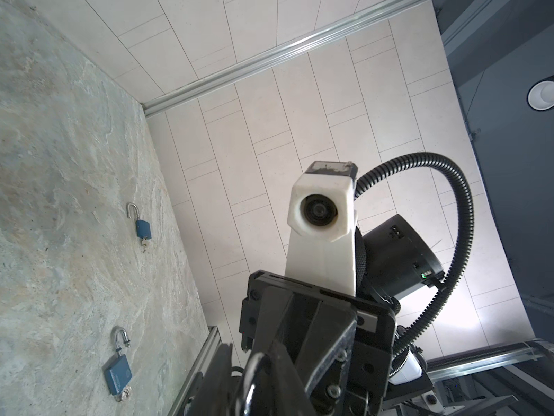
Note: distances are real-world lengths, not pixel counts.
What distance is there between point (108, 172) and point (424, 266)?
0.527 m

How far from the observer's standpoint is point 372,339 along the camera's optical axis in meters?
0.155

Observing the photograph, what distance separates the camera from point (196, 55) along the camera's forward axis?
656 millimetres

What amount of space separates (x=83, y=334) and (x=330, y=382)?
1.077 feet

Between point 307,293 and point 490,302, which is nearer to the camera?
point 307,293

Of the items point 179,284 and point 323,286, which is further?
point 179,284

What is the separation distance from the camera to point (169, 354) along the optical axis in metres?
0.447

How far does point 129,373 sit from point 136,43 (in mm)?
660

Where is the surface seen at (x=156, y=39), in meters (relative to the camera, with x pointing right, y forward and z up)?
(-0.299, 0.556, 0.385)

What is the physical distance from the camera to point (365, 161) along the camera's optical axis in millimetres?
798

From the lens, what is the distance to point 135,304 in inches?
15.42

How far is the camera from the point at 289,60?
793mm

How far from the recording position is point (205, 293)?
0.764m

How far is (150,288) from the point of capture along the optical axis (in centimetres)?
45.1

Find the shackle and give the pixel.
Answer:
(249, 381)

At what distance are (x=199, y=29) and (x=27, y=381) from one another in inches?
27.72

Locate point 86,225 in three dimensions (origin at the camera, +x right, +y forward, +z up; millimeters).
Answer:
(-308, 334, -25)

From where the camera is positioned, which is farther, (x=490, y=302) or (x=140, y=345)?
(x=490, y=302)
